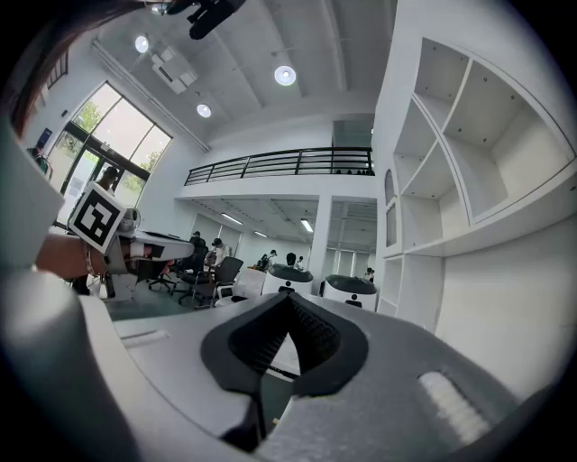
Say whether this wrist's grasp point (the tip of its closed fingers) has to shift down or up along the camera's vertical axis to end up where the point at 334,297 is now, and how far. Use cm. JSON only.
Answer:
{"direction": "down", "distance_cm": 60.0}

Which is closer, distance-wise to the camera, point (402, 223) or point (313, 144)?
point (402, 223)

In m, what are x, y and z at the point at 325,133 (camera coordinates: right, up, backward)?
(0.909, 2.410, -3.105)

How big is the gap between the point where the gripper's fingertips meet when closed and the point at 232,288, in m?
2.122

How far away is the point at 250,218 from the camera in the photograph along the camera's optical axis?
521.6cm

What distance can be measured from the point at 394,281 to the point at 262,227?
5.046 metres

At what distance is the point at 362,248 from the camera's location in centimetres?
501.5

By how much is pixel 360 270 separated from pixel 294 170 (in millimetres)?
4611

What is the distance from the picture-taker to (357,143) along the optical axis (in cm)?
323.8

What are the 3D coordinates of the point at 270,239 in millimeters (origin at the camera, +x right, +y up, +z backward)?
(-847, -551, -5697)

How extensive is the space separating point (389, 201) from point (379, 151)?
1.577 metres

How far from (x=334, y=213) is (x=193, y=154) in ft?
17.330

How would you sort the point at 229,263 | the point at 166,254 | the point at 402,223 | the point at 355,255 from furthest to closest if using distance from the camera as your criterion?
the point at 355,255 → the point at 229,263 → the point at 402,223 → the point at 166,254

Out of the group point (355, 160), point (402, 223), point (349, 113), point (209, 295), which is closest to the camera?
point (402, 223)

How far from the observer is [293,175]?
8.493 ft

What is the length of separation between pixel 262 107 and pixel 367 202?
429.0 centimetres

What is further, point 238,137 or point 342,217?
point 238,137

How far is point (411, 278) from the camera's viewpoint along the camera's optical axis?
0.486 metres

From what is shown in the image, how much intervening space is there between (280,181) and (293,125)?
86.48 inches

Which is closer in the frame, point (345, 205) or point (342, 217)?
point (345, 205)

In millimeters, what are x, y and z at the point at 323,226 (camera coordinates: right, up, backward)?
(524, -7, -2121)

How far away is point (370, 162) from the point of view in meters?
2.338

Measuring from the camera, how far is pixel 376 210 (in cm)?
282.0

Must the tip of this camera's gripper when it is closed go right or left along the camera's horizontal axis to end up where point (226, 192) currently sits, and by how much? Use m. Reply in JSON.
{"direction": "left", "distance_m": 1.513}

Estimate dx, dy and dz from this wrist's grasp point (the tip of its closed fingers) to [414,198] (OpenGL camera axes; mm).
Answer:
(671, 200, -468)

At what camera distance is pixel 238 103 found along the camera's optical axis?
326.4 centimetres

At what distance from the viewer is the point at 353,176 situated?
221.2 centimetres
